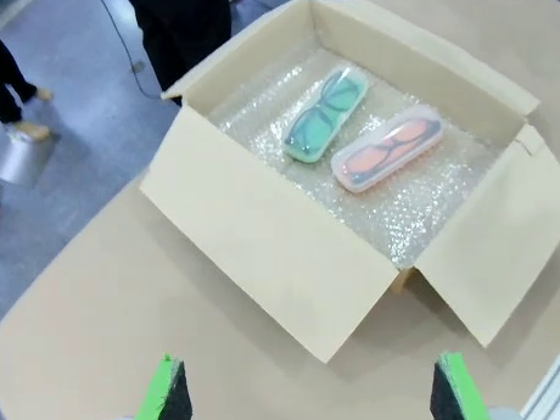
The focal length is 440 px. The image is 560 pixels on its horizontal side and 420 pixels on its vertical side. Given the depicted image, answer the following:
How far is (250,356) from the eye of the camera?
1.622 ft

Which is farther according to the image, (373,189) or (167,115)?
(167,115)

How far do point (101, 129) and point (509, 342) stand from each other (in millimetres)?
1912

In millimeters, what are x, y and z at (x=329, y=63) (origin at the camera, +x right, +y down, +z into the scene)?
(76, -230, 668)

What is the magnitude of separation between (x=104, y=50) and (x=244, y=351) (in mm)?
2197

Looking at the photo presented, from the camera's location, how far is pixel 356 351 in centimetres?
48.2

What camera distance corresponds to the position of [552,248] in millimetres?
452

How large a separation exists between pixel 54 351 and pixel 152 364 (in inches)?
6.08

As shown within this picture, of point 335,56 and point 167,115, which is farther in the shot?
point 167,115

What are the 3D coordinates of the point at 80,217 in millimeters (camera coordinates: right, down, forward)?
(-832, 20, 1725)

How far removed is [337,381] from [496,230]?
244 mm

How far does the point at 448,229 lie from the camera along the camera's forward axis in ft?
1.407

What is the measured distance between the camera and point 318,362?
1.580ft

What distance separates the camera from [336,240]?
446mm

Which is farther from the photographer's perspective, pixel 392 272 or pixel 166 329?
pixel 166 329

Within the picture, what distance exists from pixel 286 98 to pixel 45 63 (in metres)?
2.228

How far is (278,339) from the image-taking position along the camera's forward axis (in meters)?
0.500

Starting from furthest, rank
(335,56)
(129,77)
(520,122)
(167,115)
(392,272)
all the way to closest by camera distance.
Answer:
(129,77) > (167,115) > (335,56) > (520,122) > (392,272)

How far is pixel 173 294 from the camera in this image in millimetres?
541

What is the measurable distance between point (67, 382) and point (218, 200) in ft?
1.033

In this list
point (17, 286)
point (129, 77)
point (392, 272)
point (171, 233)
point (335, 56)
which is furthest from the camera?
point (129, 77)

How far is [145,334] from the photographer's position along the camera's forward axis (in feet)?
1.713

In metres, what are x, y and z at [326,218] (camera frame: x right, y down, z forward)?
(0.048, 0.009, 0.454)
